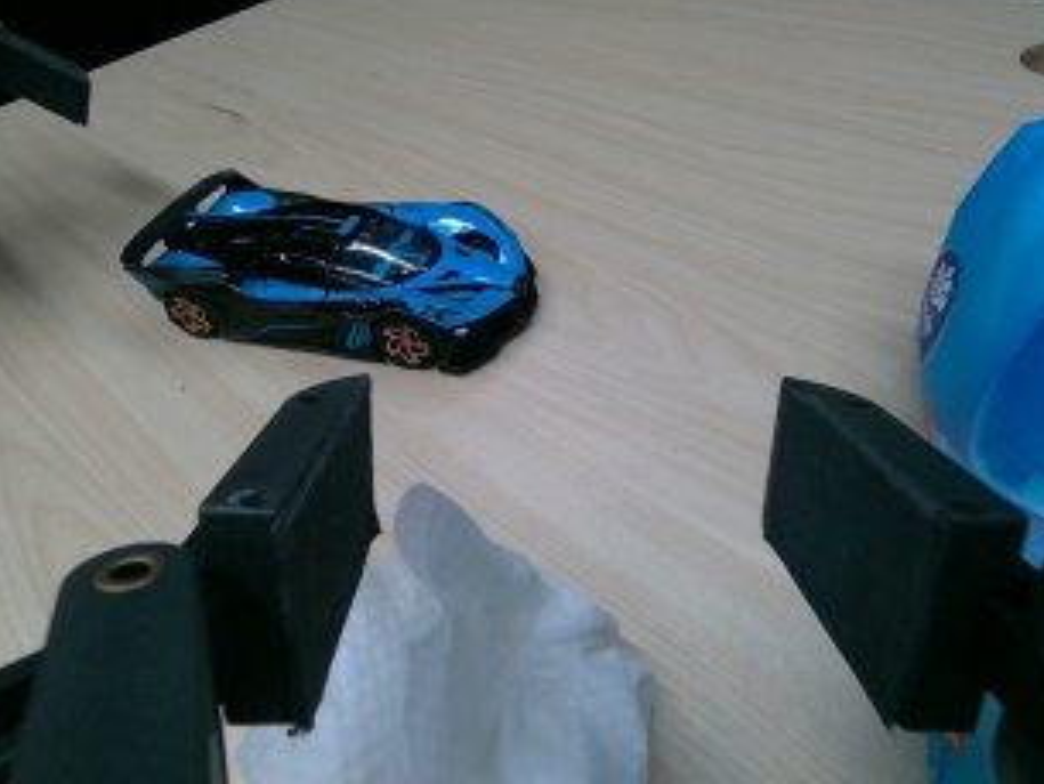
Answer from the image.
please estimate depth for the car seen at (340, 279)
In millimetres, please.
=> 256
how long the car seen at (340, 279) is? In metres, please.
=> 0.153
